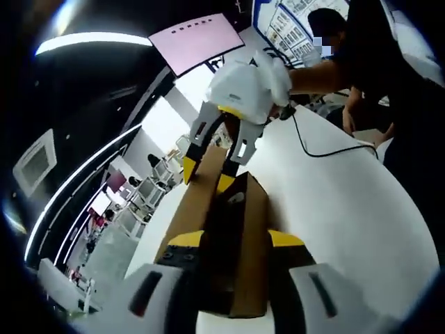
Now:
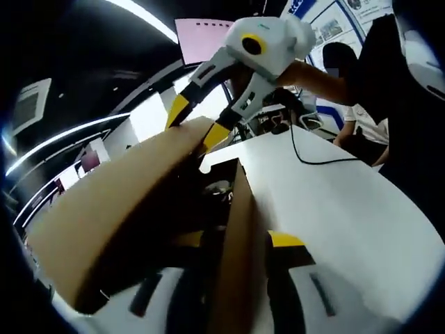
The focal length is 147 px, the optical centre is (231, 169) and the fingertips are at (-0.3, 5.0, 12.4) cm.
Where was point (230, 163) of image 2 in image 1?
[242, 176]
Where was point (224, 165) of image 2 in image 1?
[239, 178]
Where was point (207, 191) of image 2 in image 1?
[229, 203]
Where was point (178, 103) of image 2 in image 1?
[187, 164]
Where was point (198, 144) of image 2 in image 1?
[214, 189]
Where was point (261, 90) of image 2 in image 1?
[251, 135]
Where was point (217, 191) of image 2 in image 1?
[236, 202]
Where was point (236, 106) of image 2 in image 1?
[233, 156]
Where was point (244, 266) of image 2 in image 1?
[259, 261]
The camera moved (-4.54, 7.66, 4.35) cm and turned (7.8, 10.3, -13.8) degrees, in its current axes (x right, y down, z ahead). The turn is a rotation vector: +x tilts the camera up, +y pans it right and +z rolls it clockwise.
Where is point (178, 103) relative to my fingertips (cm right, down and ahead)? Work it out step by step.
Match in image 1: (187, 164)
Lens distortion: too large to triangulate
Depth ≈ 15.1 cm
Right of the camera ≈ -6.2 cm
Down from the camera ≈ -7.7 cm
From the fingertips = (right, down, depth) − fingertips = (-6.2, -7.7, 15.1) − (-0.3, 5.0, 12.4) = (-5.9, -12.7, 2.7) cm
Between the fingers? no
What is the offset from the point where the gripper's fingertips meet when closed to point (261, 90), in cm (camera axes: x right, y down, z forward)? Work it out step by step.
Match in image 1: (251, 135)
Lens distortion: too large to triangulate
Depth ≈ 15.1 cm
Right of the camera ≈ 3.4 cm
Down from the camera ≈ -9.1 cm
From the fingertips = (right, down, depth) − fingertips = (3.4, -9.1, 15.1) − (-0.3, 5.0, 12.4) = (3.7, -14.1, 2.7) cm
Between the fingers? no
